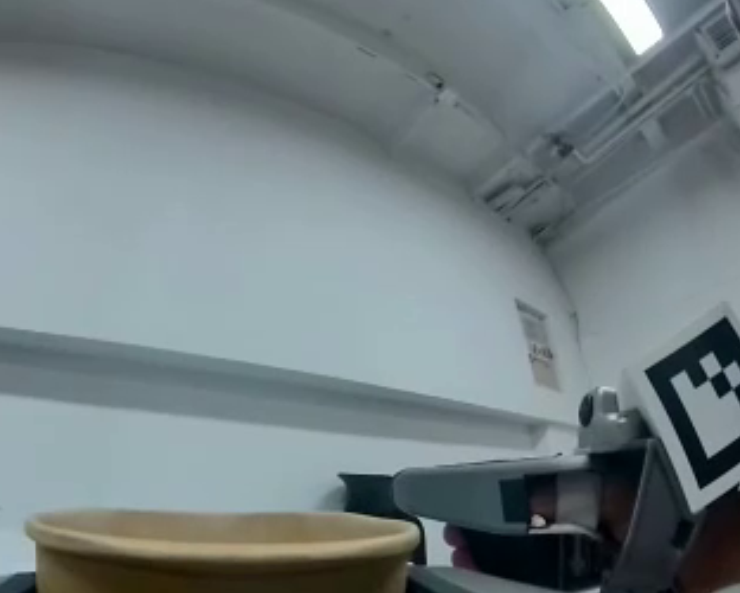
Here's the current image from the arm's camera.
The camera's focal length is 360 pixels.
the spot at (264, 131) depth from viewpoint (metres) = 1.7
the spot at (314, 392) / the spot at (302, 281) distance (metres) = 0.4
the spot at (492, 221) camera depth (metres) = 2.8
